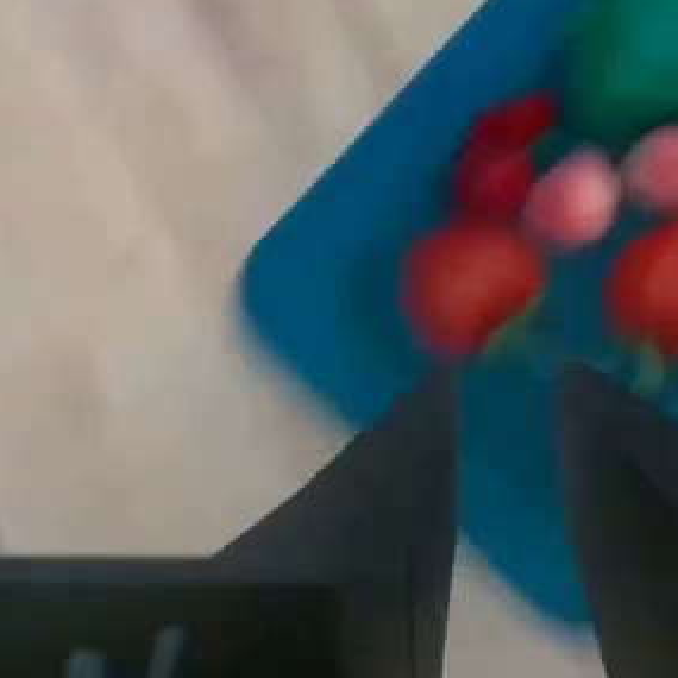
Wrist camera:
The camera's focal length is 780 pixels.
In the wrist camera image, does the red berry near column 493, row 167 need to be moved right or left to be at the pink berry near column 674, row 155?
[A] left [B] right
B
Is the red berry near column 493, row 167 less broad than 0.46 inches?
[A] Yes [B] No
B
